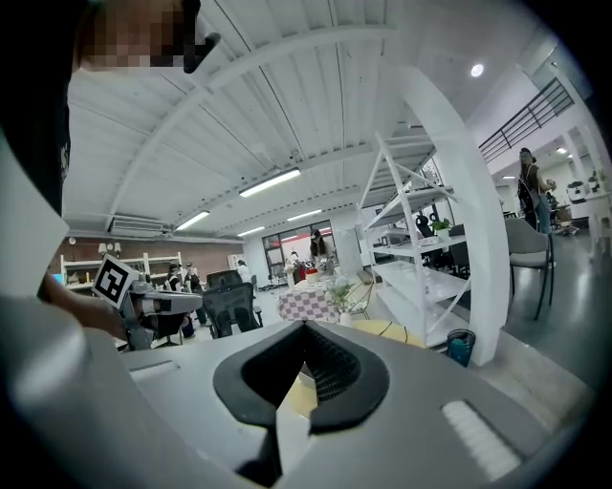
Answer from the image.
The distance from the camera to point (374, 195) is 2.05 meters.
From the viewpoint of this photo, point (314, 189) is 3.77 meters away.
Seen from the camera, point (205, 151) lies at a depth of 1.58 meters.
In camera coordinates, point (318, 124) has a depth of 1.66 meters.
